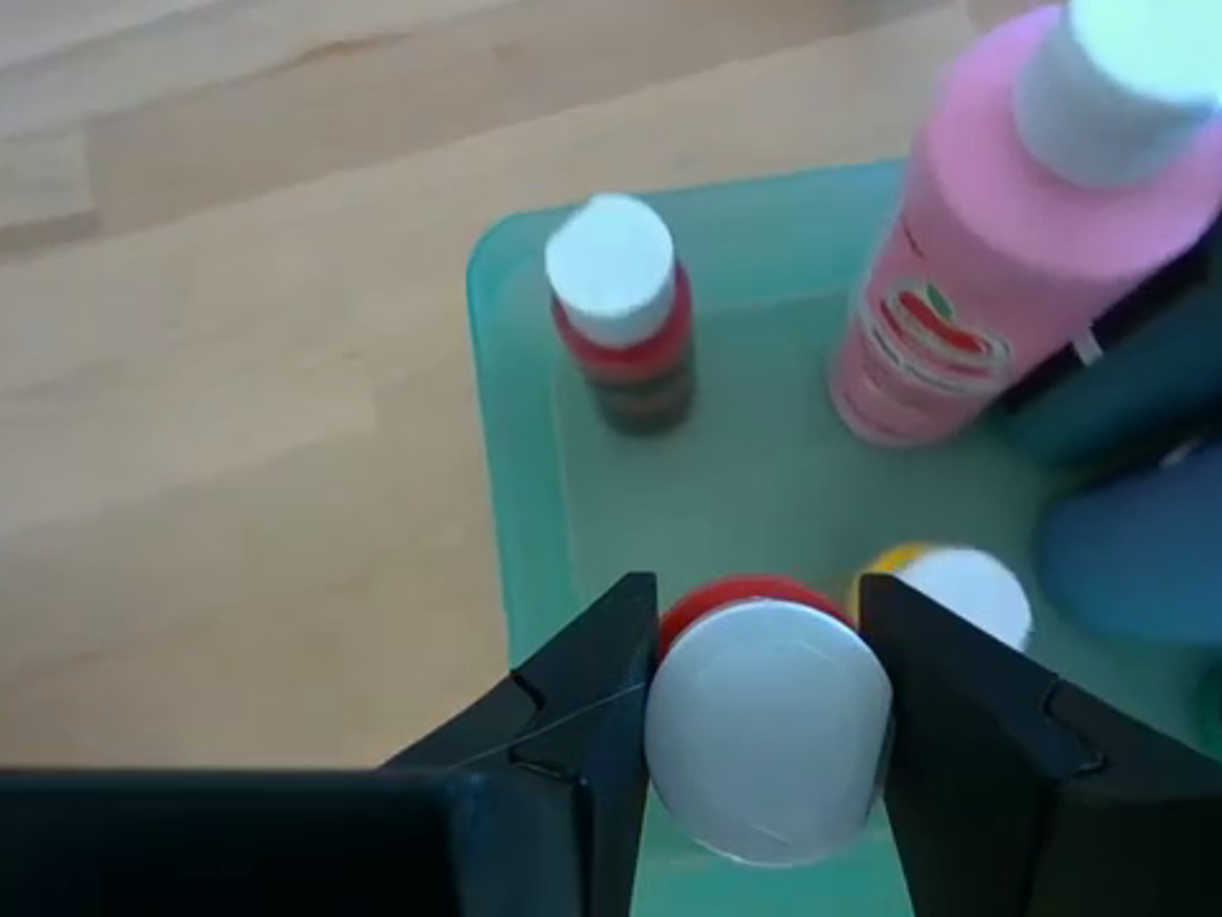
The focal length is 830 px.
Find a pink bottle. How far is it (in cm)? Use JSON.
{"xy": [1073, 151], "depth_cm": 12.0}
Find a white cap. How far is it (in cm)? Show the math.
Pixel: (767, 699)
Endpoints: (745, 863), (783, 601)
Apparent span = √((783 - 745)² + (863 - 601)²) = 265 px
Actual span ≈ 2.7 cm
Distance from the camera = focal length · actual span / apparent span = 830 · 2.7 / 265 = 8.5 cm
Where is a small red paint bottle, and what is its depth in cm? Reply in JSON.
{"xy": [622, 291], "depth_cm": 17.0}
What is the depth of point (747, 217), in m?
0.282
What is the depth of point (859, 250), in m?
0.279
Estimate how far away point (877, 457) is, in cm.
26.5
